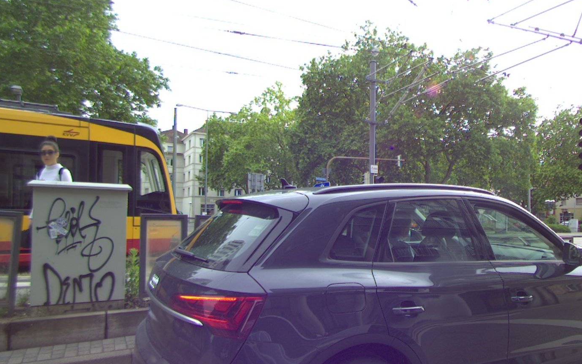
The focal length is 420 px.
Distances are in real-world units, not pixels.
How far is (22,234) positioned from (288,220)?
131 inches

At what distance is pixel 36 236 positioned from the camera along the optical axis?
4.19 m

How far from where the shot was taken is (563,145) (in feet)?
226

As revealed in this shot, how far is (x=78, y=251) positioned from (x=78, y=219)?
30cm

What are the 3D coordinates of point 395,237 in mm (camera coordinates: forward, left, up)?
(3662, -950, -483)

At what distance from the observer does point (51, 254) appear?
13.9ft

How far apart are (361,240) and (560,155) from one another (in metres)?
87.4

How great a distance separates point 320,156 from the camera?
52.8 meters

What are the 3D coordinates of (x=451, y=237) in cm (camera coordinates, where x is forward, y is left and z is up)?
(276, -111, -37)

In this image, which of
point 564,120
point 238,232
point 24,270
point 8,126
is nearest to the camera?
point 238,232

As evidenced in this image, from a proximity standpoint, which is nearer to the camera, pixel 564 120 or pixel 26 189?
pixel 26 189

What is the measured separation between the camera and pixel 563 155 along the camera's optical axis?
229 ft

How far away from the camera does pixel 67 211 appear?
431cm

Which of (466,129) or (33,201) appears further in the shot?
(466,129)

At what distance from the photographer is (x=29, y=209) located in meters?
4.19

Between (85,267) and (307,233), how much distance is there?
9.99ft

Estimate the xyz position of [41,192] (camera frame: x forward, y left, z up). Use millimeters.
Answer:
(4230, 2343, -105)

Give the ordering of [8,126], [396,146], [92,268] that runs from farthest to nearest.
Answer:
[396,146] > [8,126] > [92,268]

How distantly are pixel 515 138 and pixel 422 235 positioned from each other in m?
43.7

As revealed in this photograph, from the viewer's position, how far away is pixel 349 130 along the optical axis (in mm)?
52386

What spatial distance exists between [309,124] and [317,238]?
4568 centimetres

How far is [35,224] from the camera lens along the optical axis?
4.26 meters

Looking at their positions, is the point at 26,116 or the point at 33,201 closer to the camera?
the point at 33,201
